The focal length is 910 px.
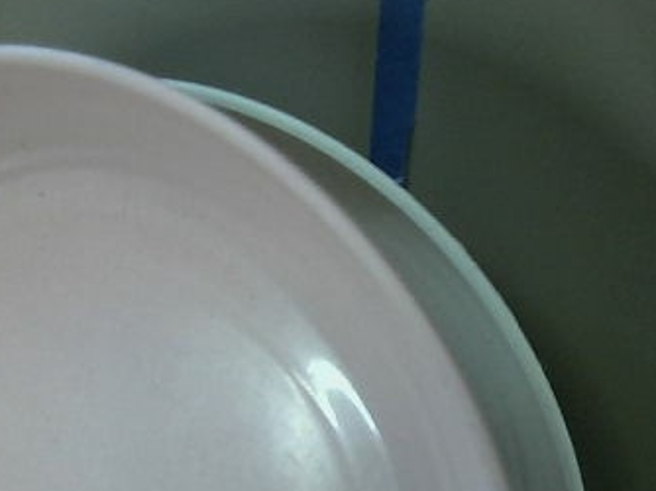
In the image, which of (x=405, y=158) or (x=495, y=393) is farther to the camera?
(x=405, y=158)

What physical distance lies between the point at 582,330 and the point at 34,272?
11.6cm

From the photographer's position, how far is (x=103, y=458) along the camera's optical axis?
197 mm

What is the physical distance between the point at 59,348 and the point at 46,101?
2.07 inches

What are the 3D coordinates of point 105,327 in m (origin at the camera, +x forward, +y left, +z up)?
(0.195, 0.045, -0.017)

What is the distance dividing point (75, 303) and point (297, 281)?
0.167ft

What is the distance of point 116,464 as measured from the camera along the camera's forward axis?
0.644 feet

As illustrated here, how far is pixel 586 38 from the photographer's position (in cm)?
18.0

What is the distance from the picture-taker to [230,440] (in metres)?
0.187

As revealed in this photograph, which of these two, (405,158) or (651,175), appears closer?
(651,175)

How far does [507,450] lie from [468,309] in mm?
29

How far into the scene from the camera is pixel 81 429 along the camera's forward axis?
0.651ft

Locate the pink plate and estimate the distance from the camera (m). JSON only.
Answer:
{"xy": [112, 460], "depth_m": 0.196}

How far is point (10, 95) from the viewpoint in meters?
0.178

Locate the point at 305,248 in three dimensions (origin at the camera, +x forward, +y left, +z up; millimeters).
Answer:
(171, 4, -1)

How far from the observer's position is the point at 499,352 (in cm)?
17.5

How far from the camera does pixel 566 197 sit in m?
0.187
